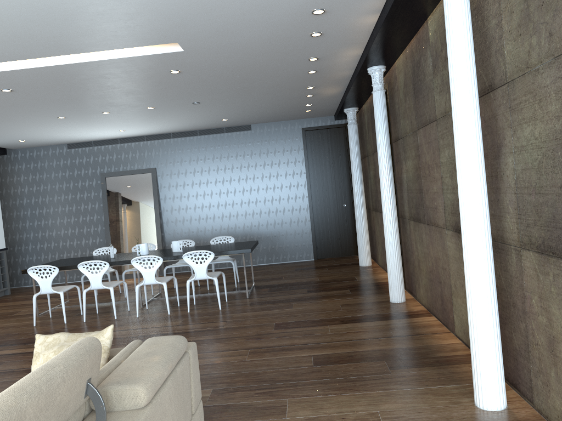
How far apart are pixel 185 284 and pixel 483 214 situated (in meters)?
6.74

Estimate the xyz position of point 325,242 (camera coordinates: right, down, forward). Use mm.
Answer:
(945, 675, 10412)

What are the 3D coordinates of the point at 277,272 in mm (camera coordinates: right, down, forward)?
(-57, 1172, 9159)

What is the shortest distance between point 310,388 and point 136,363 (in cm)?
164

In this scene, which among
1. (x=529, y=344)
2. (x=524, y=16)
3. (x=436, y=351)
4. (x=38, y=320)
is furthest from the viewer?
(x=38, y=320)

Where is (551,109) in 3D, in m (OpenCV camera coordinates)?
(1.37, -0.51, 2.46)

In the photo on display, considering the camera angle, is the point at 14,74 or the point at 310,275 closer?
the point at 14,74

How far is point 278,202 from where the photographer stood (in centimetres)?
1033

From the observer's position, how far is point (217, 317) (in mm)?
6129

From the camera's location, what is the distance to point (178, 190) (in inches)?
410

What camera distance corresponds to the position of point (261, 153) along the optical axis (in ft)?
33.8

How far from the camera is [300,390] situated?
11.9ft

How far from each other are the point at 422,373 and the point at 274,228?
6789 millimetres

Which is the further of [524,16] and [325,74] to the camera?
[325,74]

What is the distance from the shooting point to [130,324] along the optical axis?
6.23m

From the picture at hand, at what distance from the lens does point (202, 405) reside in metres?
3.10

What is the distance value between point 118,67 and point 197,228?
5.55m

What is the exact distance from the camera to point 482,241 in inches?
118

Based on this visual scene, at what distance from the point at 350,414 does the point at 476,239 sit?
138 cm

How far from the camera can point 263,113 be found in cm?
903

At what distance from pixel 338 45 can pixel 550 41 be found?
3.03 m

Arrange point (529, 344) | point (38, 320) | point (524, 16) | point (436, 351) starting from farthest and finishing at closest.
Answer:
1. point (38, 320)
2. point (436, 351)
3. point (529, 344)
4. point (524, 16)

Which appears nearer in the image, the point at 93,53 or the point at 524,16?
the point at 524,16
